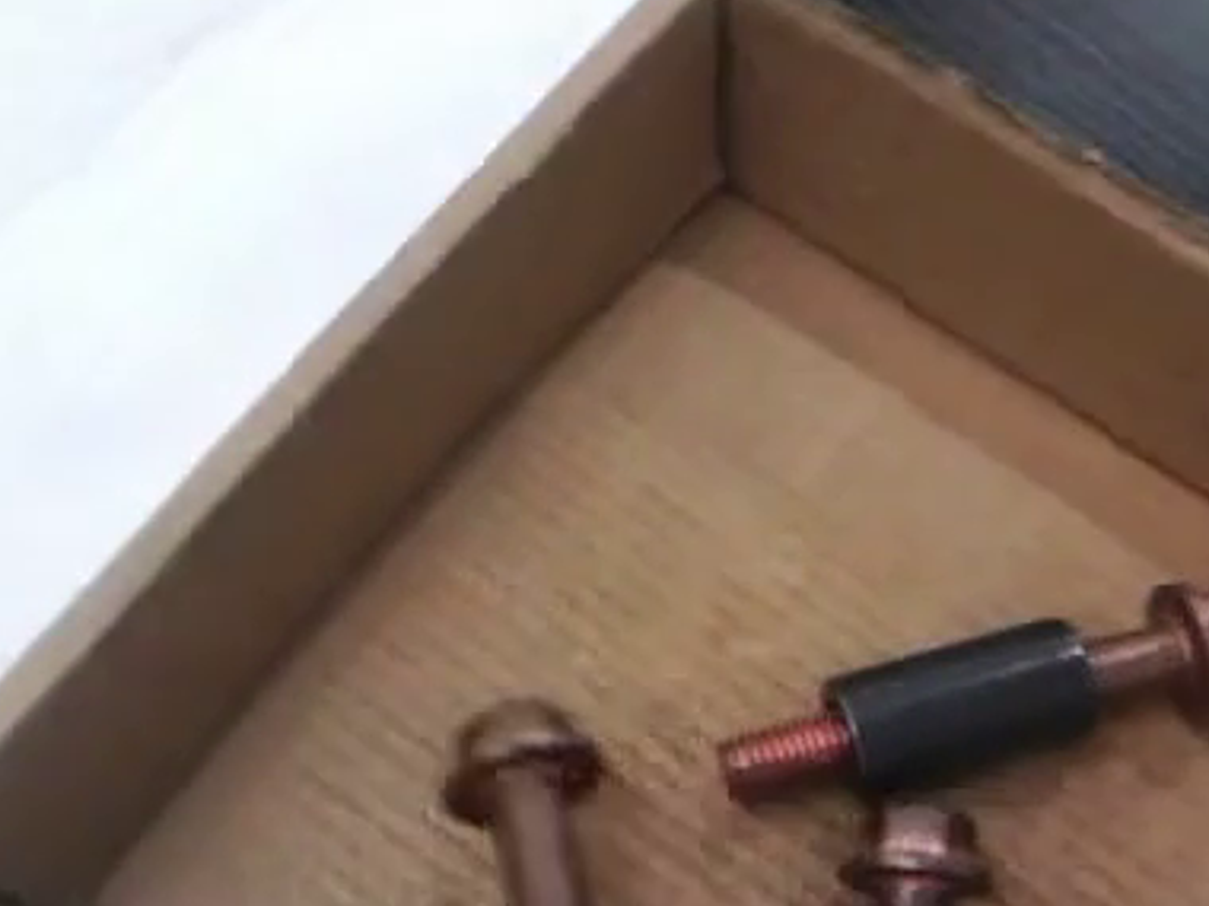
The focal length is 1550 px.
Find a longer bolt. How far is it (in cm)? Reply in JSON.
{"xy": [924, 720], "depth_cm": 20.3}
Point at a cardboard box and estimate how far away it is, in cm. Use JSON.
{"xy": [781, 373], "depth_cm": 23.6}
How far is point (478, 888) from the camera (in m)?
0.209
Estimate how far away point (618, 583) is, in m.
0.224
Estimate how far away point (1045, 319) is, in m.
0.223
